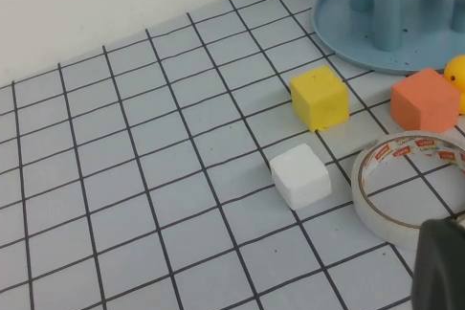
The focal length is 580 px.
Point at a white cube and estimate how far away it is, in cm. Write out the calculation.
Position in the image: (299, 174)
Endpoints: (288, 151), (313, 202)
Size in the image = √((313 − 288)² + (202 − 151)²) = 57 px
Physical size ≈ 4.1 cm
Distance from the camera = focal length × physical size ÷ size in the image = 580 × 4.1 ÷ 57 = 41.7 cm
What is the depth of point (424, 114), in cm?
43.0
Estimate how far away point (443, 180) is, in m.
0.422
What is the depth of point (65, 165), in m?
0.494
